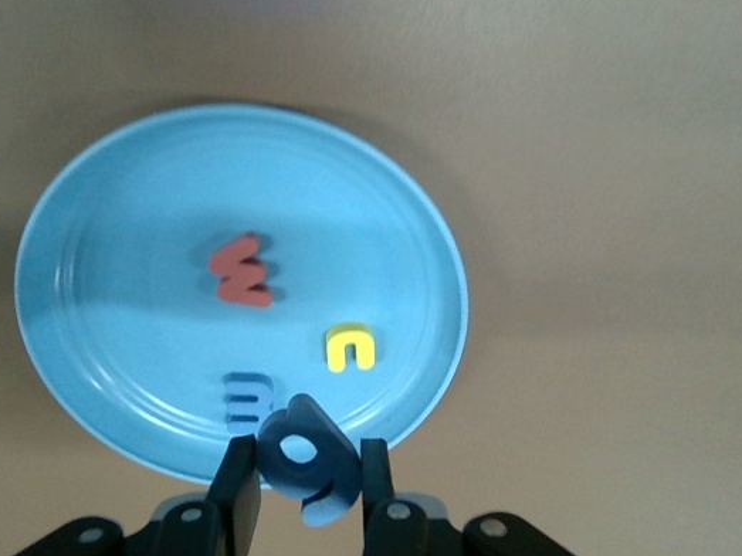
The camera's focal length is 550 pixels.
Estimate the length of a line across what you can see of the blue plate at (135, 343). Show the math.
Actual span: about 19.2 cm
Edges: (22, 330), (454, 242)
Span in pixels = sqrt((454 - 22)^2 + (330 - 242)^2) = 441 px
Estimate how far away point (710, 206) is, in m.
0.253
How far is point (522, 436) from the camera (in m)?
0.313
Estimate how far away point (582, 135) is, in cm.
23.5
